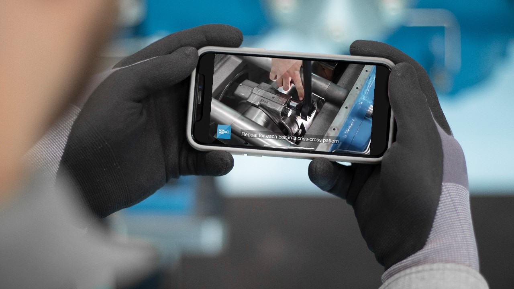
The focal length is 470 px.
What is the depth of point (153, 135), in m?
0.371
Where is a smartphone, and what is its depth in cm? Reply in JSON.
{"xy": [279, 108], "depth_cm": 37.6}
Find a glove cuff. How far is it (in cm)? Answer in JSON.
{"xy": [445, 235], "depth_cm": 32.2}
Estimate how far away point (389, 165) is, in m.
0.333
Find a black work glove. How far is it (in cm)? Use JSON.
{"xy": [409, 178], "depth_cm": 32.3}
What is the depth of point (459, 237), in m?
0.322
